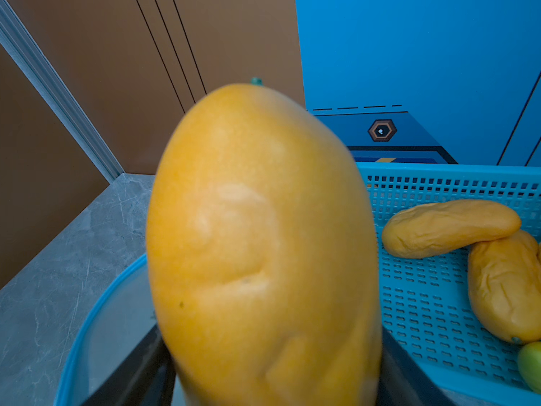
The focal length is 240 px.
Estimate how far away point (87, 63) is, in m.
0.534
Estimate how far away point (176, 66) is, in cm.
47.6
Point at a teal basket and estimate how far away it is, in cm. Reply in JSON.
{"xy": [464, 358], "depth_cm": 27.6}
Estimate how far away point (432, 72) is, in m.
0.360
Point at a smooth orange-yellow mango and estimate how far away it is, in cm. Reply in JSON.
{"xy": [263, 245], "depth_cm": 5.8}
